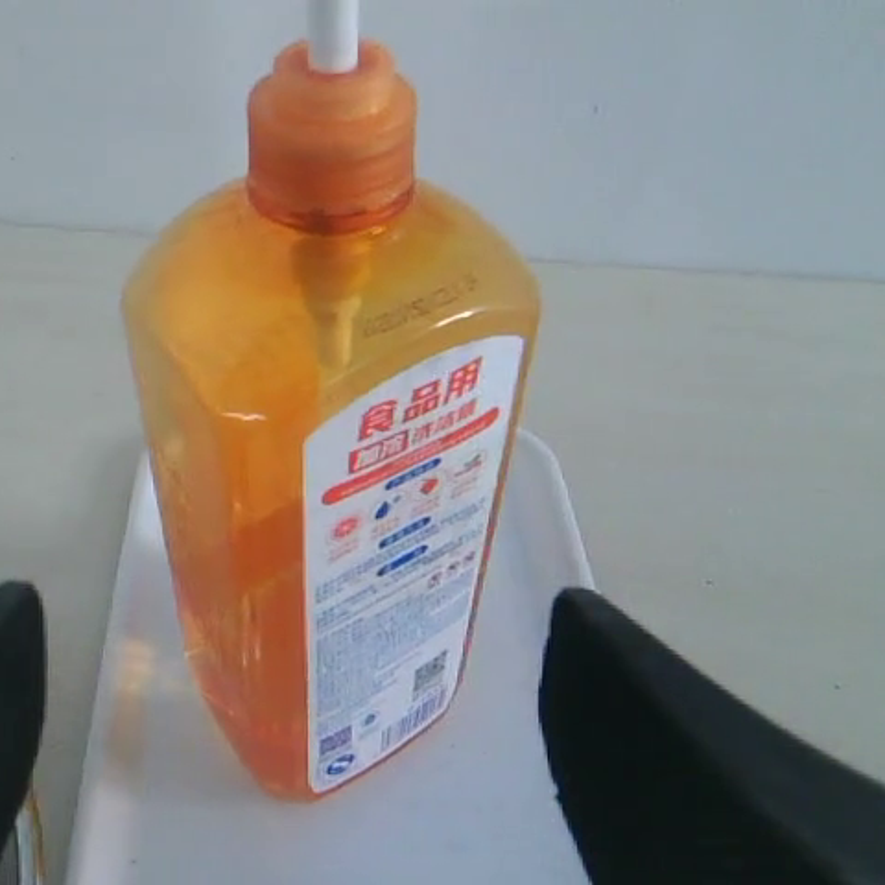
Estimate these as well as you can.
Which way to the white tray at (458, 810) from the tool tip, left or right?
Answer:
Right
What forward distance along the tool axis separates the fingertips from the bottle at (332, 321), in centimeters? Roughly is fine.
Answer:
Roughly 8 cm
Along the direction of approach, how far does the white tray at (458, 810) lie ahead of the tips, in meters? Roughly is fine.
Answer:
Roughly 0.14 m
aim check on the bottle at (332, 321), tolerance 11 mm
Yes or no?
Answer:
No
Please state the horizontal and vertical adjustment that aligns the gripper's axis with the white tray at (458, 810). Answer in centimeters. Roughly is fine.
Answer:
Right: 5 cm; down: 17 cm
